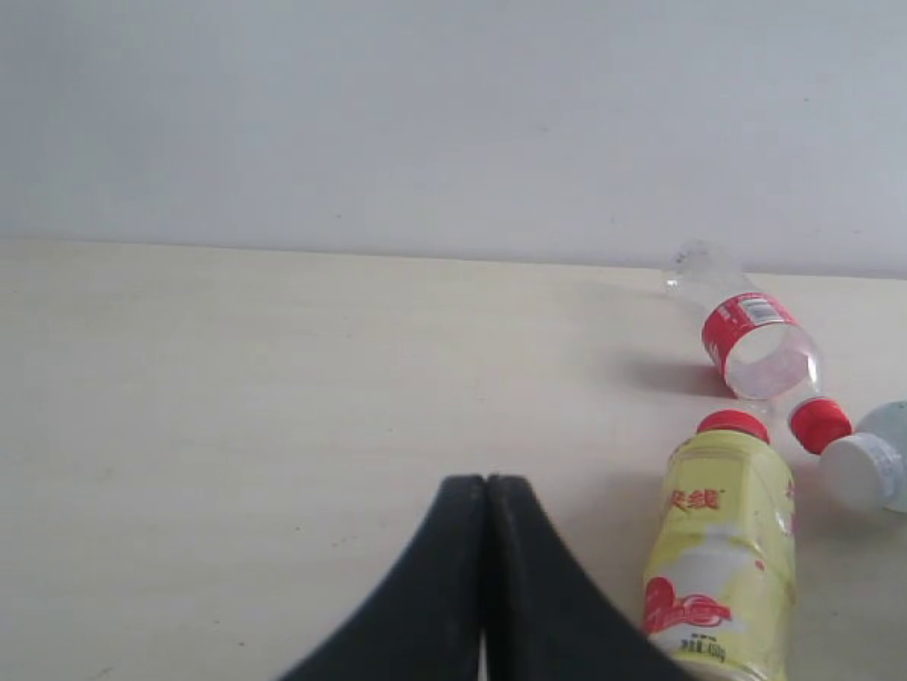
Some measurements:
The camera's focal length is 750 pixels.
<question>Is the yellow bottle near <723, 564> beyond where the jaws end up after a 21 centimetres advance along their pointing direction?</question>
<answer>No.</answer>
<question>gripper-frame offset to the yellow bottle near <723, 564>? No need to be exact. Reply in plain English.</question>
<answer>The hand-frame displacement from the fingertips to the yellow bottle near <723, 564> is 10 centimetres right, 13 centimetres down and 16 centimetres forward.</answer>
